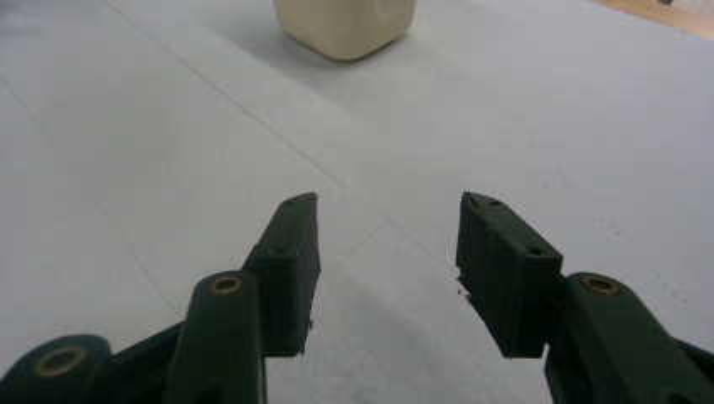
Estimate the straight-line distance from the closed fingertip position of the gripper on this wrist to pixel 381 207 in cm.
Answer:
6.4

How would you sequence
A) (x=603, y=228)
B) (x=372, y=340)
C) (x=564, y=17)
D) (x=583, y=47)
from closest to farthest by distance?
(x=372, y=340) → (x=603, y=228) → (x=583, y=47) → (x=564, y=17)

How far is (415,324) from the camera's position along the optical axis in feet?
0.467

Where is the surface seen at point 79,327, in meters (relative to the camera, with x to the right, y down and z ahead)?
(-0.106, 0.048, 0.139)

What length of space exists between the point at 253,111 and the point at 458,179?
125 mm

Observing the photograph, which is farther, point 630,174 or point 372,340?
point 630,174

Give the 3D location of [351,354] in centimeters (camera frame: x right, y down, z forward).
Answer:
(-0.2, 5.7, 13.5)

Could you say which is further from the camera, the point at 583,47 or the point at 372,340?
the point at 583,47

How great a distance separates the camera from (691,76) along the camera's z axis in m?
0.248

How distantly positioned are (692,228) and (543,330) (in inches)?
6.16

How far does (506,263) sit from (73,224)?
0.611 feet

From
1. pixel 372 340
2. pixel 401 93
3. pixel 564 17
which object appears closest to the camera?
pixel 372 340

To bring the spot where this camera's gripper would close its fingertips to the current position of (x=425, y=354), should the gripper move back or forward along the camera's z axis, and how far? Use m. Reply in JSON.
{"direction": "forward", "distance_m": 0.023}

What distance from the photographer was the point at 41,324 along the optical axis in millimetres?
140

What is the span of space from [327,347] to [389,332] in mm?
24

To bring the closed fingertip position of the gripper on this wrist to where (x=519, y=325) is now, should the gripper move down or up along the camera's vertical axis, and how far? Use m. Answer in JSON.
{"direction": "down", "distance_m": 0.019}

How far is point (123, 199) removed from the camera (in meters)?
0.177

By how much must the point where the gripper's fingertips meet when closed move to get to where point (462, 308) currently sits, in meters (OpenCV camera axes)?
(0.033, 0.036, 0.034)

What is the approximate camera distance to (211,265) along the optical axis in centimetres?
15.7

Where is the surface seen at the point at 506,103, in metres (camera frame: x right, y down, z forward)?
(0.093, -0.061, 0.226)

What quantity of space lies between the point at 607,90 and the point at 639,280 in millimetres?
141

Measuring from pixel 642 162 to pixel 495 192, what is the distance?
0.089m

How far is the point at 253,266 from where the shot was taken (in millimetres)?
72

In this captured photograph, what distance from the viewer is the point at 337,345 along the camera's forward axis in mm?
137

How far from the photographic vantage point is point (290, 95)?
0.751ft

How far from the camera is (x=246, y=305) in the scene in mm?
63

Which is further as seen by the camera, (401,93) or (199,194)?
(401,93)
